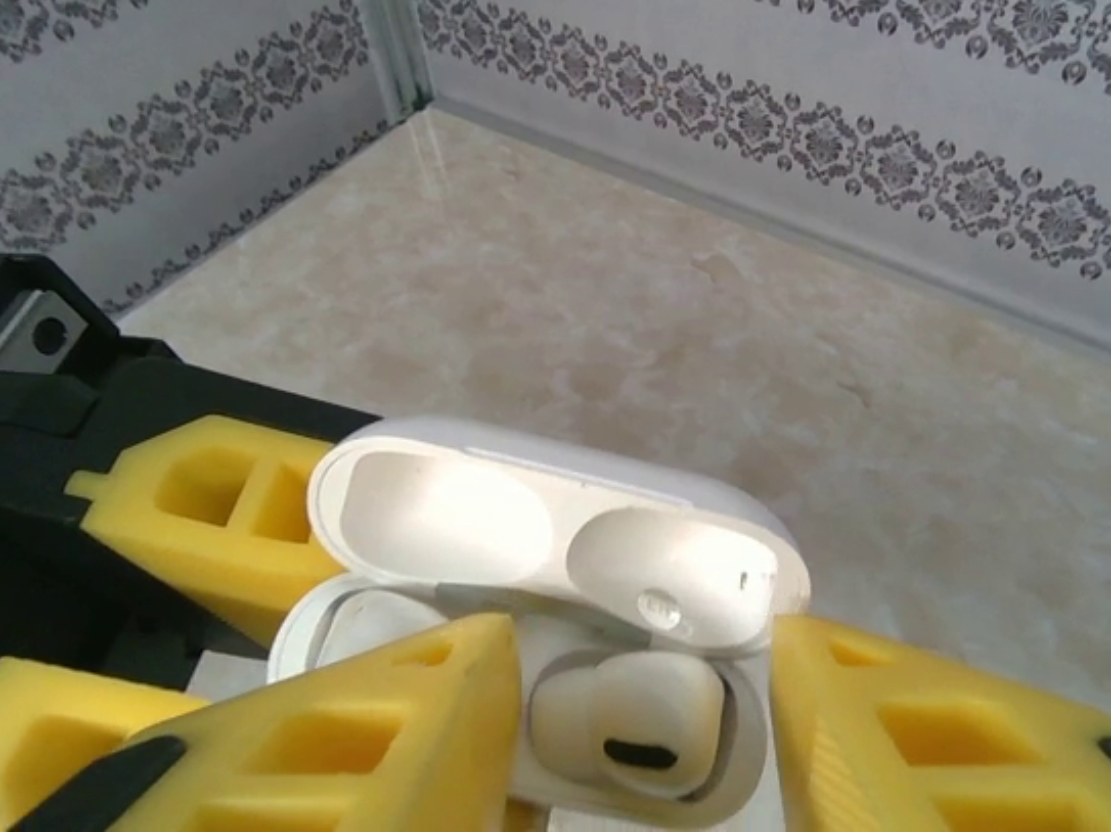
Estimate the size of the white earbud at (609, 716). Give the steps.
Physical span ≈ 2.1 cm
Opposite edges: (530, 705), (718, 732)
Span in the image = √((718 - 530)² + (732 - 705)²) = 190 px
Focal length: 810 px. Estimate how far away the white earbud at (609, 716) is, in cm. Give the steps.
Distance from the camera = focal length · physical span / span in the image = 810 · 2.1 / 190 = 9.0 cm
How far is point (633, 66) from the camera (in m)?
0.679
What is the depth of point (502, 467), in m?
0.092
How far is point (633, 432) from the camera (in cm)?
53.4
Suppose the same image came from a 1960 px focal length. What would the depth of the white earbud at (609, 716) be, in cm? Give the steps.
Distance from the camera = focal length · physical span / span in the image = 1960 · 2.1 / 190 = 21.7 cm
